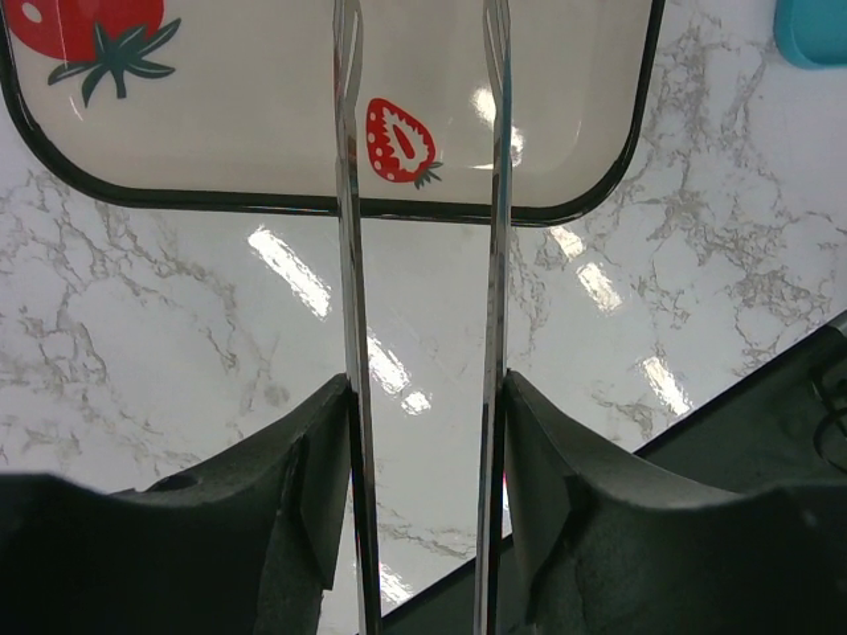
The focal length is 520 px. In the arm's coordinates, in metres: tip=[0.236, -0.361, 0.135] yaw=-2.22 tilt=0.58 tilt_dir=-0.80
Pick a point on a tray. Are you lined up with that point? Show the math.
Tray: pixel (175, 105)
Spot straight below the gripper: (405, 283)
Gap right in the image ≈ -0.099 m
Gap up in the image ≈ 0.084 m
Image right, in the arm's axes = (cos(yaw), sin(yaw)) = (cos(-2.22), sin(-2.22)) = (-0.605, -0.797)
Image up, in the arm's axes = (-sin(yaw), cos(yaw)) = (0.797, -0.605)
Move = gap right · image right + gap up · image up = -0.099 · (-0.605, -0.797) + 0.084 · (0.797, -0.605) = (0.127, 0.028) m
Goal = tip + move = (0.236, -0.361) + (0.127, 0.028) = (0.363, -0.333) m
Distance to move = √(0.127² + 0.028²) = 0.130 m
Lined up (within 0.02 m)? 0.130 ≥ 0.02, so no
